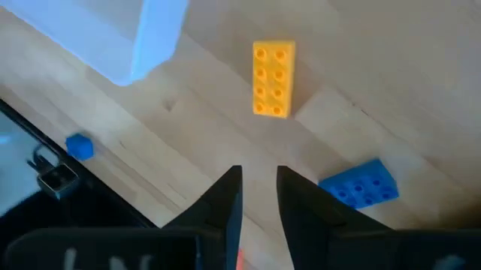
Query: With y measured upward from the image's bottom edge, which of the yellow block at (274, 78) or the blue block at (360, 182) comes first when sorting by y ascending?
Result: the blue block
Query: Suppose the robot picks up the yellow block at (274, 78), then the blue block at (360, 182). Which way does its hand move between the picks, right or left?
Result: right
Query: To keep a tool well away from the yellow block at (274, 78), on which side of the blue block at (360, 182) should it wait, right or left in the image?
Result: right
